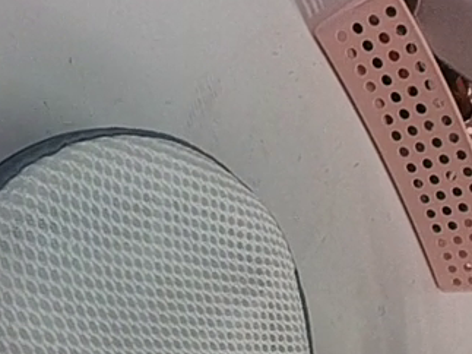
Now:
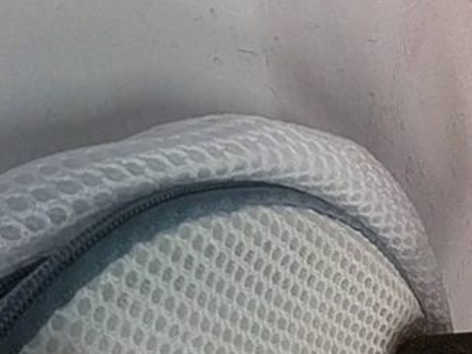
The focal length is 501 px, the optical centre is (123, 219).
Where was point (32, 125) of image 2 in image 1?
out of view
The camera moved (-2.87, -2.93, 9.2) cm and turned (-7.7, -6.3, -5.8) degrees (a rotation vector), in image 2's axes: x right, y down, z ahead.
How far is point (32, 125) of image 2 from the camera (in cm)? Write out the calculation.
In image 1: out of view, so can't triangulate
Depth ≈ 10.4 cm
